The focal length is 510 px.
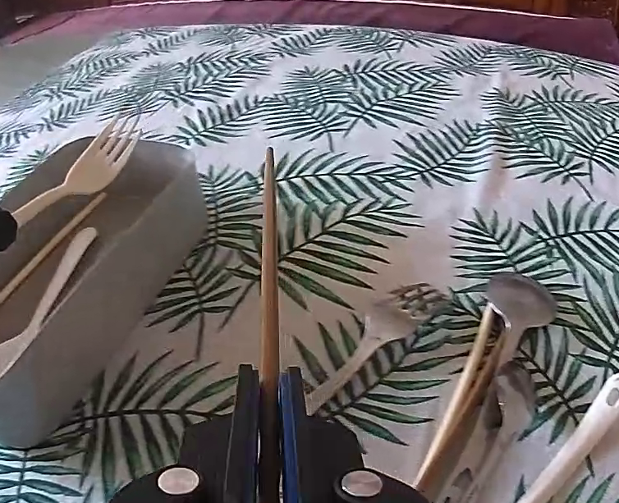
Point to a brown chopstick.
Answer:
(269,263)

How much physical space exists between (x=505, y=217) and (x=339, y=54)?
32.6 centimetres

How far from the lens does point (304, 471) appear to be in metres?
0.083

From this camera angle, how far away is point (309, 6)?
3.605ft

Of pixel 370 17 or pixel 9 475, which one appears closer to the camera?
pixel 9 475

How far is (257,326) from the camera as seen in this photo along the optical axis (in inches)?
10.56

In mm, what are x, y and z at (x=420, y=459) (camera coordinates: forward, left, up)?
(205, -50, -90)

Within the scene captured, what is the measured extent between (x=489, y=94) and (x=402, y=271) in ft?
0.851

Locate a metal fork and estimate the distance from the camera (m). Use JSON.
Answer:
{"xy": [374, 333], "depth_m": 0.256}

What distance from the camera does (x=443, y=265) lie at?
0.291 meters

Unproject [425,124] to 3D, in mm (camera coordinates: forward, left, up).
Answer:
(415, -100, 108)

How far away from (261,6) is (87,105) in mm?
768

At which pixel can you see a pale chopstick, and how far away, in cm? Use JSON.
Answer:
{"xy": [25, 272], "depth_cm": 30.7}

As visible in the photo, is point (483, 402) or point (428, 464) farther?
point (483, 402)

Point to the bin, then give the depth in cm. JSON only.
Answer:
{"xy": [75, 296], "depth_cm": 22.2}

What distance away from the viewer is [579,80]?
480mm

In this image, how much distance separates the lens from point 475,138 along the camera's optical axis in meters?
0.395

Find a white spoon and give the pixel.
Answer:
[25, 337]

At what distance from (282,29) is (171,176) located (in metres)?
0.402

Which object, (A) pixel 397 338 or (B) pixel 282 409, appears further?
(A) pixel 397 338

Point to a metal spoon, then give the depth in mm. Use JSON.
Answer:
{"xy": [518, 304], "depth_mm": 257}

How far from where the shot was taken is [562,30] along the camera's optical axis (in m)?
0.883

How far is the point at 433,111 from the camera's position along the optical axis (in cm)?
43.5
